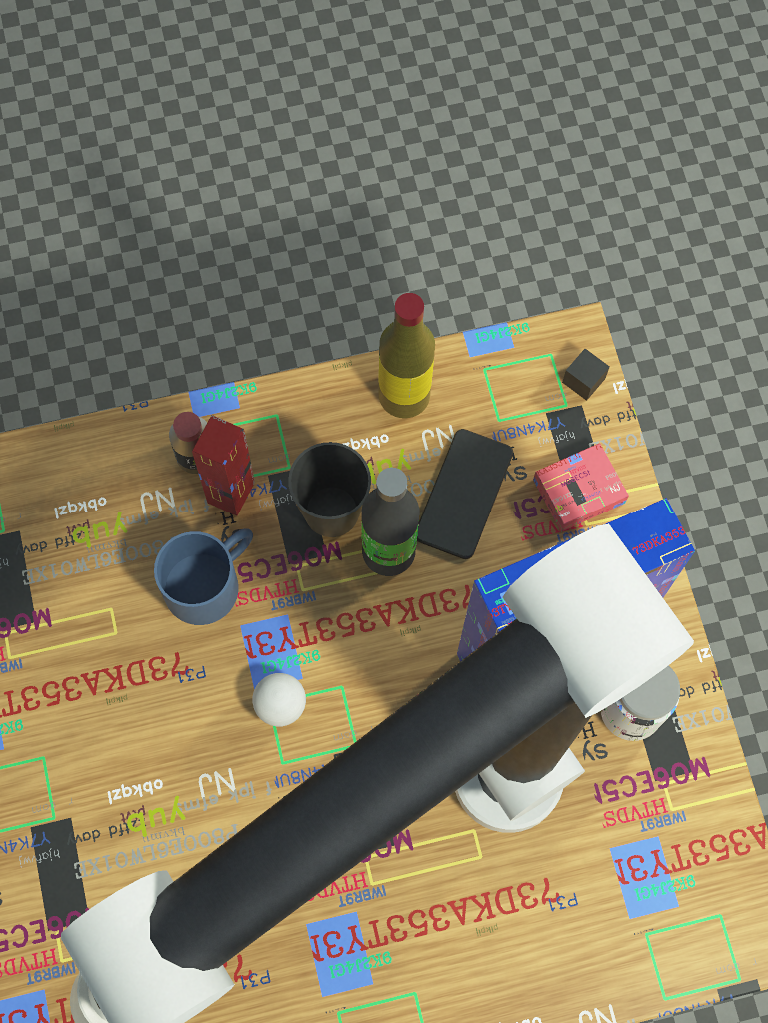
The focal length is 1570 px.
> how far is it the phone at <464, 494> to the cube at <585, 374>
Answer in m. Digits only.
0.20
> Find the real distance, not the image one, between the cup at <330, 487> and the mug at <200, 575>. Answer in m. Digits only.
0.18
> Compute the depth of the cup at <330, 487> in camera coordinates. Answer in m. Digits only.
1.77
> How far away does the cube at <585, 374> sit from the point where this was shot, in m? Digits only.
1.78
